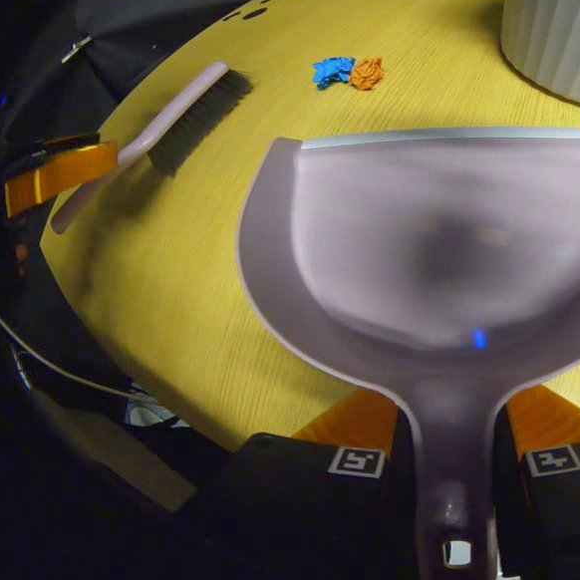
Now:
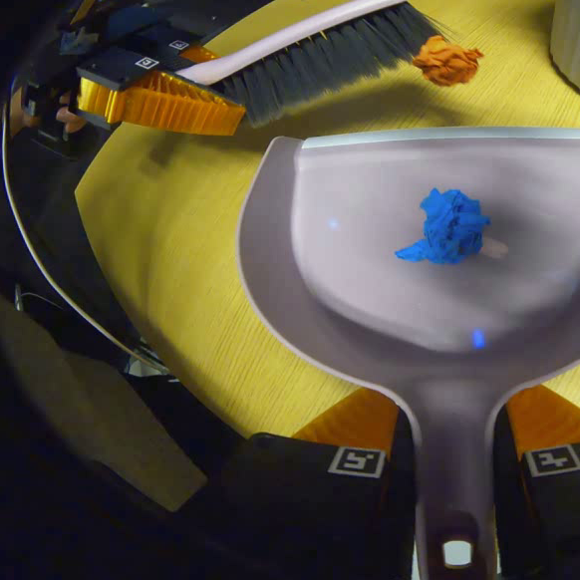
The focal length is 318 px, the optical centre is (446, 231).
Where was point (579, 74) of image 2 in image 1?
[534, 68]
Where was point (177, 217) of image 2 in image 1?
[166, 250]
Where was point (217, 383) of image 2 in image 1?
[253, 412]
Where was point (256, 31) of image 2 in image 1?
[204, 55]
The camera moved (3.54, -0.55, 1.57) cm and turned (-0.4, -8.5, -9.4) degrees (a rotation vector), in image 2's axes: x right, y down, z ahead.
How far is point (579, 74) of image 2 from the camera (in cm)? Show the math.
In image 1: (534, 68)
Lens distortion: too large to triangulate
Estimated depth ≈ 24.2 cm
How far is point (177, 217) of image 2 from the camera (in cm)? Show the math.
In image 1: (166, 250)
Lens distortion: too large to triangulate
Estimated depth ≈ 22.1 cm
